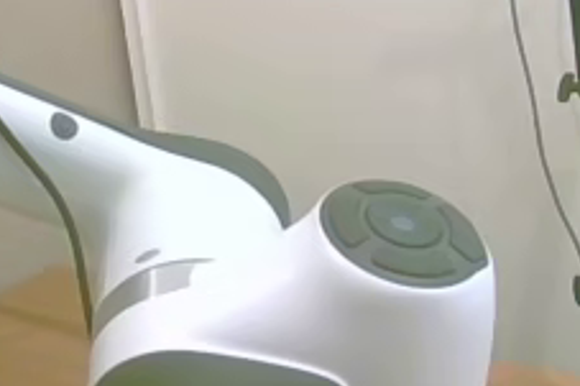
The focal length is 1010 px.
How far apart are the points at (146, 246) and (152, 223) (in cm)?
1.5
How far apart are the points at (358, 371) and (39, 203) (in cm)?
17.8
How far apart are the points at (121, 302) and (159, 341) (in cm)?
3.5
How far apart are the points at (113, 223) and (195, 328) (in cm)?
10.0
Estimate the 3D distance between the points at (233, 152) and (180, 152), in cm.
2.9
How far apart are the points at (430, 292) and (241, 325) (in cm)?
7.5
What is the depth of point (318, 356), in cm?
40.3
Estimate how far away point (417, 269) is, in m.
0.386
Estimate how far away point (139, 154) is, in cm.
49.1
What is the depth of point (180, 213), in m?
0.464
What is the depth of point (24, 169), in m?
0.474
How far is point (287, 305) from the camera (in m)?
0.400
